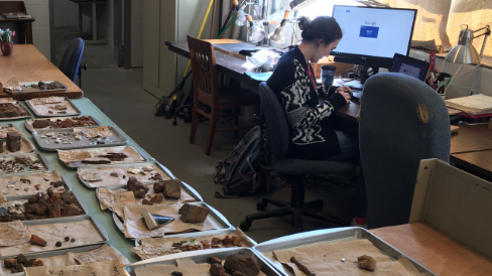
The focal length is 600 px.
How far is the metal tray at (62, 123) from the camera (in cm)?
295.5
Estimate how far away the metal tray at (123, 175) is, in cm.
238.9
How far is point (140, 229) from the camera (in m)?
1.912
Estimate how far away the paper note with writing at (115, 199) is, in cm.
207.4
